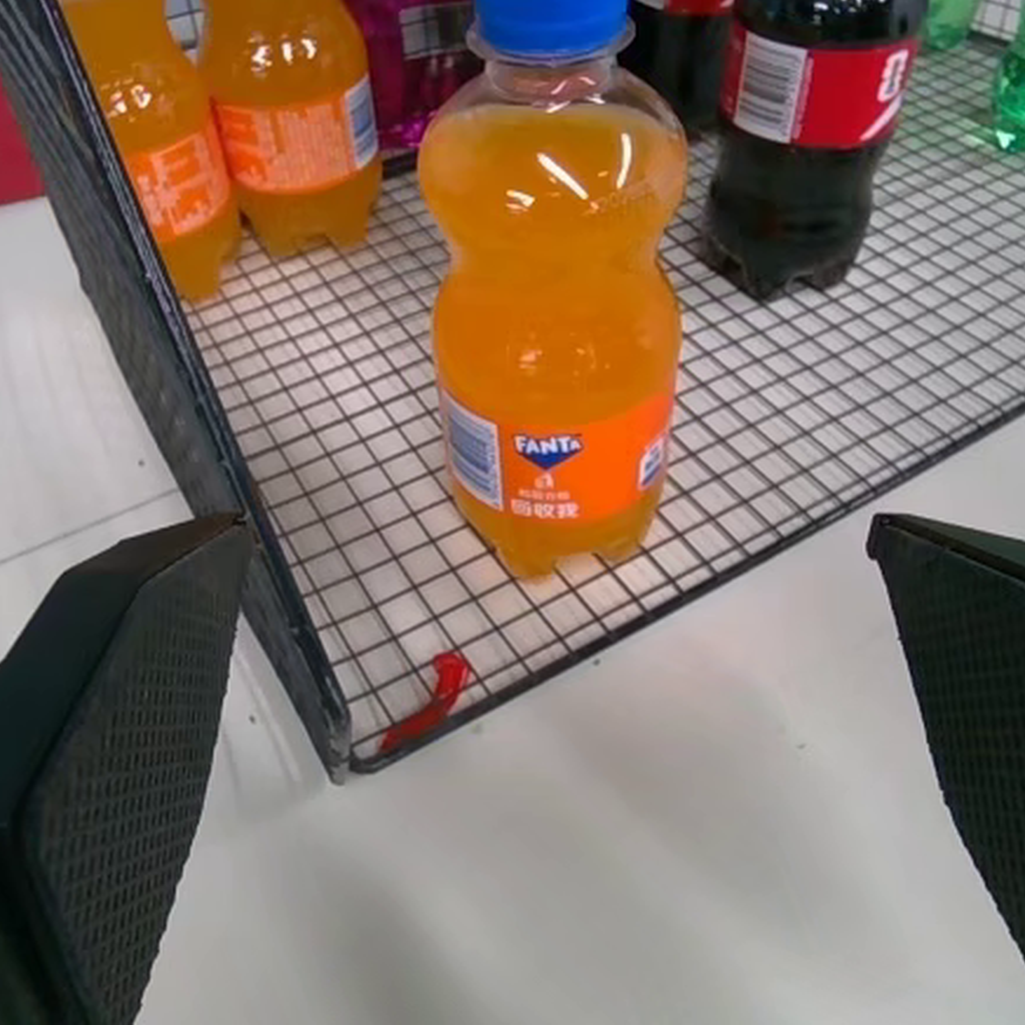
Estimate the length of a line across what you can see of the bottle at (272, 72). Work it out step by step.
Physical span ≈ 5.8 cm
Edges: (209, 86), (365, 54)
Span in pixels = √((365 − 209)² + (86 − 54)²) = 159 px
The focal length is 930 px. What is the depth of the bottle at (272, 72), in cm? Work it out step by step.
Distance = focal length × physical span / span in pixels = 930 × 5.8 / 159 = 33.9 cm
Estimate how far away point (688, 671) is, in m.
0.248
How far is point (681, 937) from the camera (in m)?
0.201
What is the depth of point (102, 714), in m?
0.066
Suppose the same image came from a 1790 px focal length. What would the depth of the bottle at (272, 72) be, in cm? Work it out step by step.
Distance = focal length × physical span / span in pixels = 1790 × 5.8 / 159 = 65.3 cm
